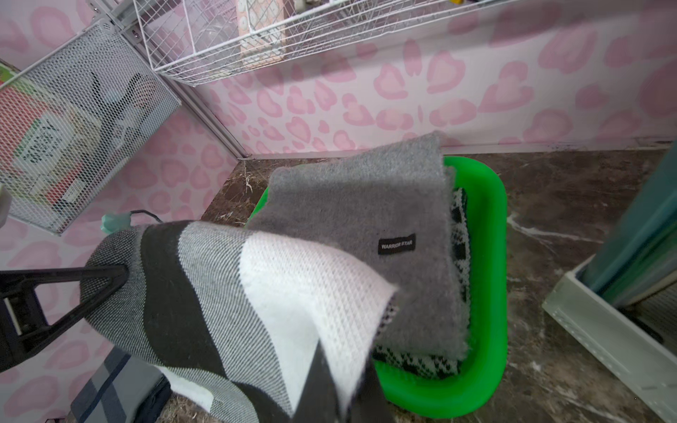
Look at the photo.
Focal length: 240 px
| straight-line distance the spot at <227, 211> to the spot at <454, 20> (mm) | 617 |
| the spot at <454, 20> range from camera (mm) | 323 |
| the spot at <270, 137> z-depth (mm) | 687 |
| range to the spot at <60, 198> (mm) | 435 |
